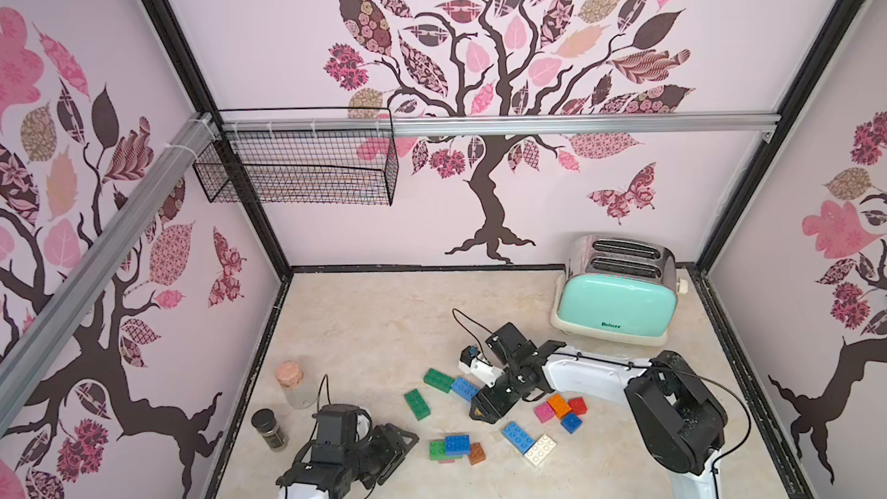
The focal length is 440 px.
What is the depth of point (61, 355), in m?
0.56
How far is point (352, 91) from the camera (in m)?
0.90
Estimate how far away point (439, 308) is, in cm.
114.6
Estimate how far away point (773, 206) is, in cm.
107.1
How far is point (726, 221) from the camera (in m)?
1.14
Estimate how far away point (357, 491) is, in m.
0.86
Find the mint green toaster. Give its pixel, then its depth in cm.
(622, 290), 95.7 cm
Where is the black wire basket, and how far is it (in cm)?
(347, 170), 83.2 cm
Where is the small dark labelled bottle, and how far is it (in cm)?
(264, 420), 83.8 cm
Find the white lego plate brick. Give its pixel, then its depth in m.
(539, 449), 0.886 m
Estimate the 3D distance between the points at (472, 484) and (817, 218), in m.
0.86
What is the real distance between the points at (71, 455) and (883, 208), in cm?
129.5
